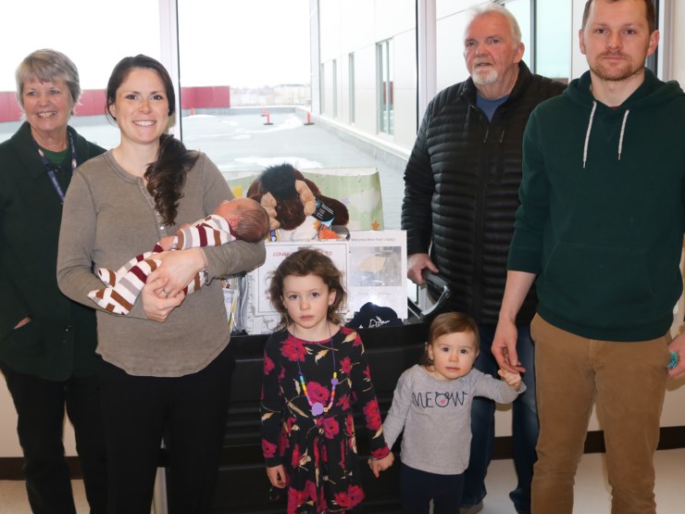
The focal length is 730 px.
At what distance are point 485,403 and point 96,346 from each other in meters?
1.51

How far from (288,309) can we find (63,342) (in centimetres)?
69

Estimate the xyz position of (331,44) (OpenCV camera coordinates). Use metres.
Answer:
(-0.05, -1.07, 3.67)

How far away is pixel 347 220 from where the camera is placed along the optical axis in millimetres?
2723

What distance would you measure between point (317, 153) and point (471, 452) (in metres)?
1.56

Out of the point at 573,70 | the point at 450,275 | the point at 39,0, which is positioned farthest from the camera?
the point at 573,70

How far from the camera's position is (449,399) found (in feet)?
7.84

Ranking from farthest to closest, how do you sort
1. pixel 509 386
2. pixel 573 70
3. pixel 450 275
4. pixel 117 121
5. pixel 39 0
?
pixel 573 70 > pixel 39 0 > pixel 450 275 > pixel 509 386 > pixel 117 121

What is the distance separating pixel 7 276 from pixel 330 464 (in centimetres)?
115

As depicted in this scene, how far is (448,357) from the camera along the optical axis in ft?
7.75

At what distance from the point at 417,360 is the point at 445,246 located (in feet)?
1.73

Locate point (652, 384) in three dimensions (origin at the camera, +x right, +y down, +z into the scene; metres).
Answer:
(0.85, 0.35, 2.03)

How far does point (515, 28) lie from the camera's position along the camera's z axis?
2634 millimetres

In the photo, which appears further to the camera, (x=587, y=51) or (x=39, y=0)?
(x=39, y=0)

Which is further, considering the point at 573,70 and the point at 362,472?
the point at 573,70

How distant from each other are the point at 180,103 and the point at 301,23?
0.67 meters

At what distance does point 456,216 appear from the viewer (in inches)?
107

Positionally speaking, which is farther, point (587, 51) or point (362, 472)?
point (362, 472)

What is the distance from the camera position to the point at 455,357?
236cm

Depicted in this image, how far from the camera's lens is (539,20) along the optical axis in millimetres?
4078

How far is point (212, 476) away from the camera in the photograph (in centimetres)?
204

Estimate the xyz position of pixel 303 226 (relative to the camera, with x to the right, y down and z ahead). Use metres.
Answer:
(-0.14, -0.11, 2.60)

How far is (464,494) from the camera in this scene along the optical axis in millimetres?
2993
